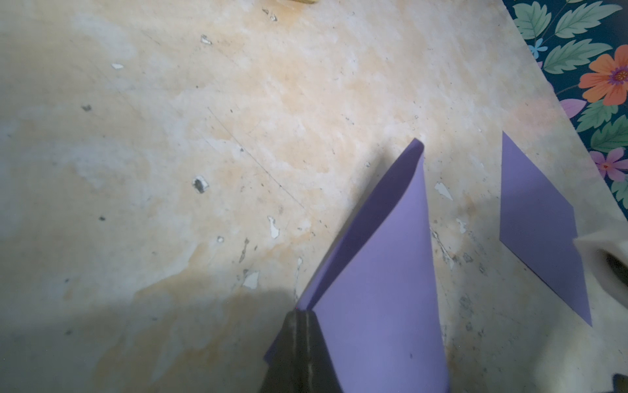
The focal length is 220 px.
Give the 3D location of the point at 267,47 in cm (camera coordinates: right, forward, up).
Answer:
(-2.3, 13.1, 8.4)

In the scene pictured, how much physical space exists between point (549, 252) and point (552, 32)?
533mm

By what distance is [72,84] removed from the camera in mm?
85

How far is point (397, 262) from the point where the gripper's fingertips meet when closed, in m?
0.06

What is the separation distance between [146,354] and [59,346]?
0.078ft

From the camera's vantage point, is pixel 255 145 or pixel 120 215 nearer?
pixel 120 215

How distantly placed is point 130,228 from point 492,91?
0.39 m

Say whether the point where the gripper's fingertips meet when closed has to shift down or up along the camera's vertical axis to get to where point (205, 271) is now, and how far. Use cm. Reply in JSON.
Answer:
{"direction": "up", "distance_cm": 2.3}

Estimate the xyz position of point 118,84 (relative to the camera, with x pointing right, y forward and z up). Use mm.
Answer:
(-78, 92, 45)

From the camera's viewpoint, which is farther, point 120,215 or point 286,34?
point 286,34

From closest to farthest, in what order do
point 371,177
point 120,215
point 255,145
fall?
point 120,215, point 255,145, point 371,177

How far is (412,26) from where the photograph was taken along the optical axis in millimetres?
228

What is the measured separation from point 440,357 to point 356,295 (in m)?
0.06

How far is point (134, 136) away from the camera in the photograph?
9.0 cm

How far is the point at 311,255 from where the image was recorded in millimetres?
104

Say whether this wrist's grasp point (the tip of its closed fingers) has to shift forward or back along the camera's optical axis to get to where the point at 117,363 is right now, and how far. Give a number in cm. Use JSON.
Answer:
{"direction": "back", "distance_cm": 2.4}

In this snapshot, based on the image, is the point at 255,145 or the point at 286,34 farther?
the point at 286,34

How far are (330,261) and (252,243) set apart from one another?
3.7 cm

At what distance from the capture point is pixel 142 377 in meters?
0.07

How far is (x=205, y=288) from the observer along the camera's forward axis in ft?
0.28

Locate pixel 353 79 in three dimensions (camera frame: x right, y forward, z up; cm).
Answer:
(3.6, 15.8, 8.0)

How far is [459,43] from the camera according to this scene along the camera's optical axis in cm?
27.2

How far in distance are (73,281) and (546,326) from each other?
0.31m

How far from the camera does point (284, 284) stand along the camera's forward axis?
98 mm

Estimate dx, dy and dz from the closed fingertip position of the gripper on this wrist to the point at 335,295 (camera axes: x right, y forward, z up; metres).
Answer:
(0.013, 0.001, 0.010)

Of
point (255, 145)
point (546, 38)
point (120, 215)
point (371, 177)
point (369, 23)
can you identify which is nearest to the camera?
point (120, 215)

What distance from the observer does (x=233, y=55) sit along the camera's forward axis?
12.0 cm
